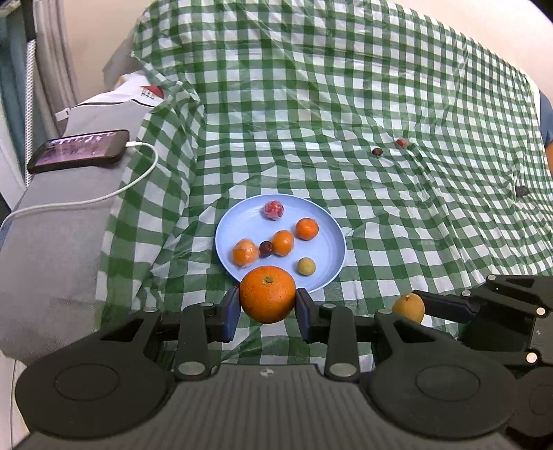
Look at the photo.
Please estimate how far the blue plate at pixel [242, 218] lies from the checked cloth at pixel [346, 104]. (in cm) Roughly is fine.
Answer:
47
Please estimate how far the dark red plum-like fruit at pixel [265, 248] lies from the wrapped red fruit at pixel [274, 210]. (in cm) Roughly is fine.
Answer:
8
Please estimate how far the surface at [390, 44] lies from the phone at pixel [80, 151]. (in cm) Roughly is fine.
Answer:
82
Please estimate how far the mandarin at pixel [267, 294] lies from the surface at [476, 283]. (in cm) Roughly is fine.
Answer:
46
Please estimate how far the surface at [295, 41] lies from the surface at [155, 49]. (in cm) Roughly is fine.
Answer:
37
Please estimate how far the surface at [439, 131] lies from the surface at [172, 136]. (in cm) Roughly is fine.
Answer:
80
